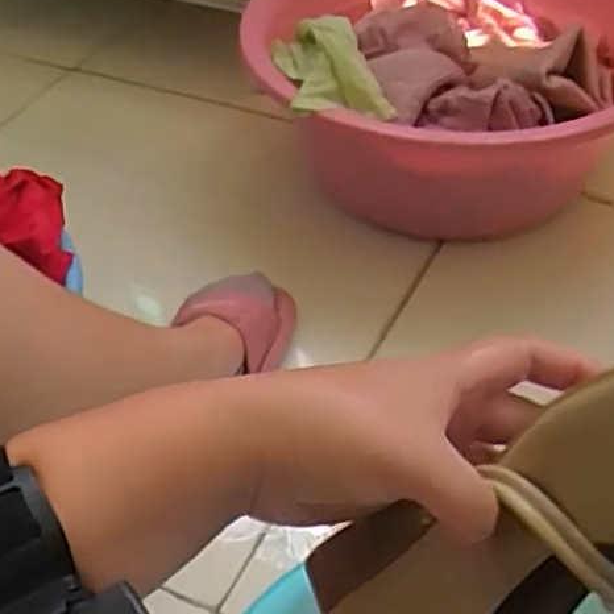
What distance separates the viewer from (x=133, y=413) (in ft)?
1.018

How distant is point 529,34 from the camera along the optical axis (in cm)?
98.3

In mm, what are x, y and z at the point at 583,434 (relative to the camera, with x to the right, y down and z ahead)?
(92, 43, 287)

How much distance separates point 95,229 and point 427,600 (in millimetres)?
751

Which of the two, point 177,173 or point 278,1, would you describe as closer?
point 278,1

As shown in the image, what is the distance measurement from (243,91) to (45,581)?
2.924 ft

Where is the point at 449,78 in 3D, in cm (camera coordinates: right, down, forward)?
(13.1, -20.9, 78.9)

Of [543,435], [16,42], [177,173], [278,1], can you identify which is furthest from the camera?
[16,42]

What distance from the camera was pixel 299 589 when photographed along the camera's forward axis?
55.5cm

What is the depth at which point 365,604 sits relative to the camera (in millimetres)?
357

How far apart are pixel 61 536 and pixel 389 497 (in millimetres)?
110

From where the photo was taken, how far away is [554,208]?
2.901ft

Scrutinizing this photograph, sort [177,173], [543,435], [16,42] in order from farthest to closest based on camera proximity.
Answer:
[16,42], [177,173], [543,435]

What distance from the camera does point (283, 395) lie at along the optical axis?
0.309 m

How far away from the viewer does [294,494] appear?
0.312 meters

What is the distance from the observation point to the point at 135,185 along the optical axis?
1.036 metres

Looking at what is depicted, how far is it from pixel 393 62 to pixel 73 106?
50.8 centimetres

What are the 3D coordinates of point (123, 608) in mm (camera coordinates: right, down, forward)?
(-57, 93, 267)

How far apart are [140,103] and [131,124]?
0.041m

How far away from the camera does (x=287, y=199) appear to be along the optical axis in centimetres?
97.7

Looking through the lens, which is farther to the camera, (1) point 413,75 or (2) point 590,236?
(2) point 590,236

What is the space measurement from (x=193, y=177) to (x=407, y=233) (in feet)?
0.917

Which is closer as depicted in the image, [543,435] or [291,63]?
[543,435]
